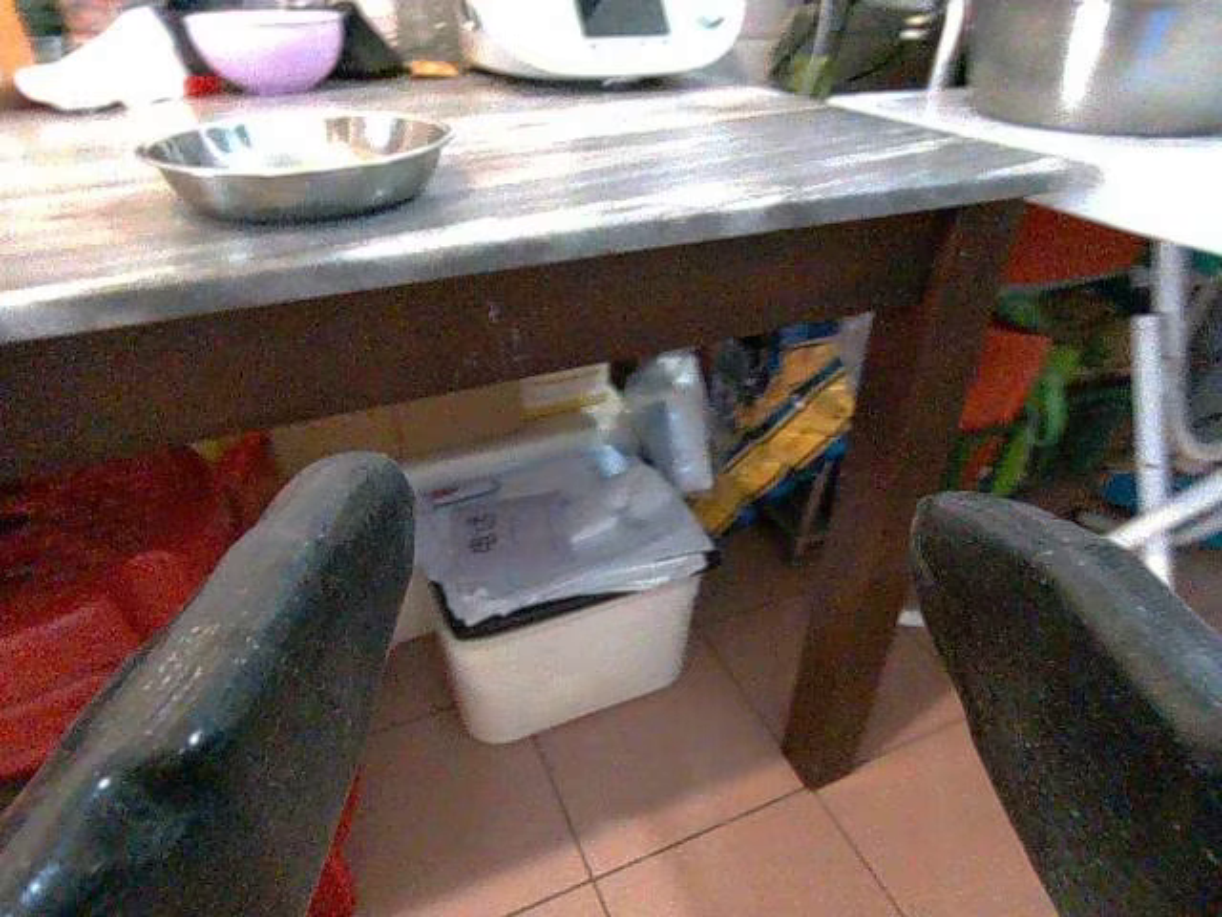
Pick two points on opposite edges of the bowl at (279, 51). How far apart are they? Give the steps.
Real size ≈ 12.8 cm
Opposite edges: (197, 51), (340, 51)
Apparent size = 340 - 197 = 143 px
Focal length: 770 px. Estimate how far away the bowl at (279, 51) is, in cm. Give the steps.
Depth = focal length * real size / apparent size = 770 * 12.8 / 143 = 68.9 cm
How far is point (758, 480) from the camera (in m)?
0.99
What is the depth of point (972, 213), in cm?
50.9
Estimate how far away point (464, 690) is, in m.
0.91
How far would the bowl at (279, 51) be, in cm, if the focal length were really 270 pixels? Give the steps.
Depth = focal length * real size / apparent size = 270 * 12.8 / 143 = 24.2 cm
